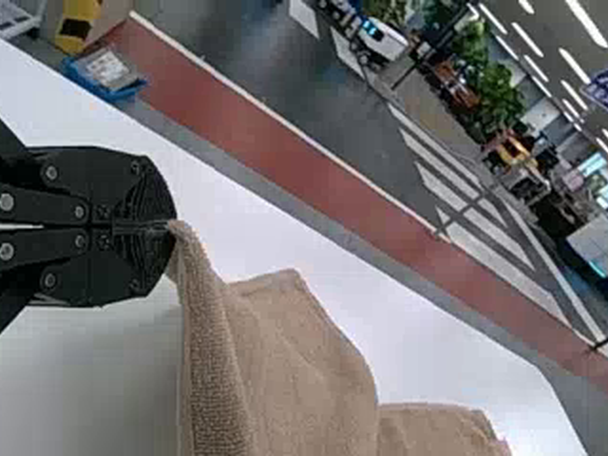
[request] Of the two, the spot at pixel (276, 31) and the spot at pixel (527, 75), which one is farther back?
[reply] the spot at pixel (527, 75)
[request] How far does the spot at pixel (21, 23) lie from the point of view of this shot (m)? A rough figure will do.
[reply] 1.7 m
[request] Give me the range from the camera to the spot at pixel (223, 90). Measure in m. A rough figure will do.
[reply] 2.8 m
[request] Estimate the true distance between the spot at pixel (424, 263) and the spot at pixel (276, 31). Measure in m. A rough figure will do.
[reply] 3.4 m
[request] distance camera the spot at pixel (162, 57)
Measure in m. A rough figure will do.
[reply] 2.5 m
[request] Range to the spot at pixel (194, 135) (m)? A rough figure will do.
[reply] 2.1 m
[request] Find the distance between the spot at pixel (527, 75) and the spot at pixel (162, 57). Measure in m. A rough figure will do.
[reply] 5.9 m
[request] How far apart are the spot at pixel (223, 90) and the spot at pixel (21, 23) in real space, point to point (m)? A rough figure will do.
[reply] 1.3 m
